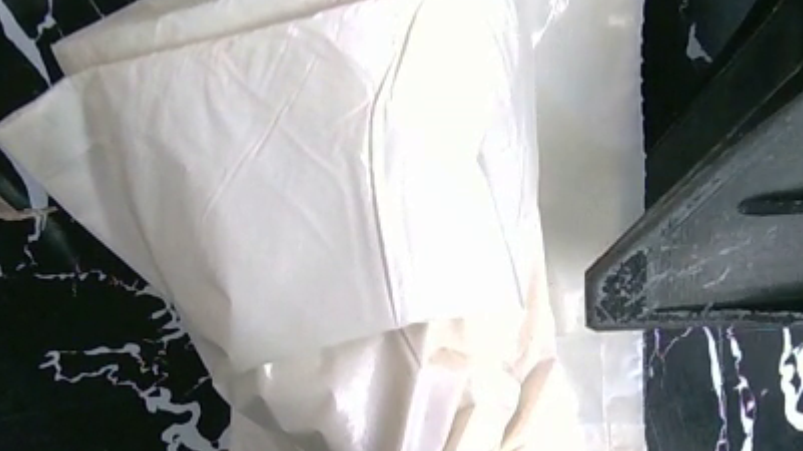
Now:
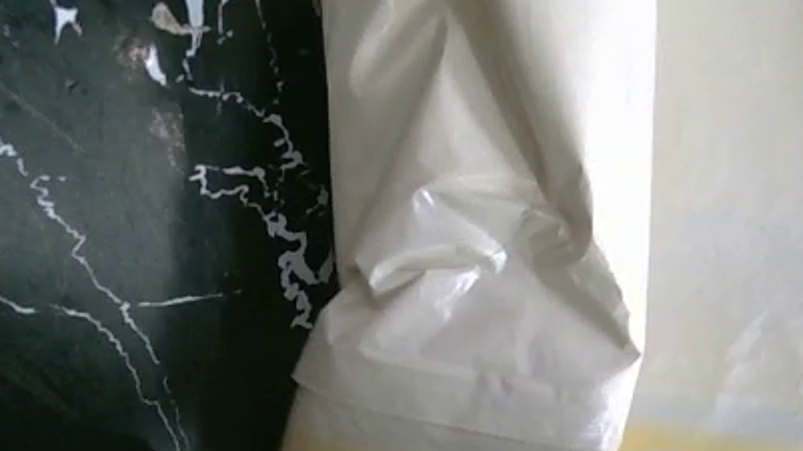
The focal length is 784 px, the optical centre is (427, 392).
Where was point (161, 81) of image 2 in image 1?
out of view
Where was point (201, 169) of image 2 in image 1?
[54, 355]
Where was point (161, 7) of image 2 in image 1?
out of view
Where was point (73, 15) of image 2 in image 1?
out of view
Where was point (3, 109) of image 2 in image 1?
out of view
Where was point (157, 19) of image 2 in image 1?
out of view
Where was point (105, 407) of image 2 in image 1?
out of view
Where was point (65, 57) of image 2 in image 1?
out of view
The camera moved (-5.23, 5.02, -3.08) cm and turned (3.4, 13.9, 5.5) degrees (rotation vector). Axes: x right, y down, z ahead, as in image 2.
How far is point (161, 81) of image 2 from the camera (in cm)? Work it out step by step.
Match in image 1: out of view, so can't triangulate
Depth by eye: about 13.6 cm
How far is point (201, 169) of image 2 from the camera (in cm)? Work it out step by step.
Match in image 1: (54, 355)
Lens distortion: small
Without the rotation = (54, 355) rotated by (-3.4, -13.9, -5.5) degrees = (-216, 452)
Shift in x = -216 - 201 = -417 px
Pixels from centre = -216 - 427 = -643 px
Depth = (focal length * move right - pixels from centre * move ahead) / shift = (784 * (-5.23) - (-643) * (-3.08)) / (-417) = (-4100.32 - 1980.44) / (-417) = -6080.76 / (-417) = 14.6 cm
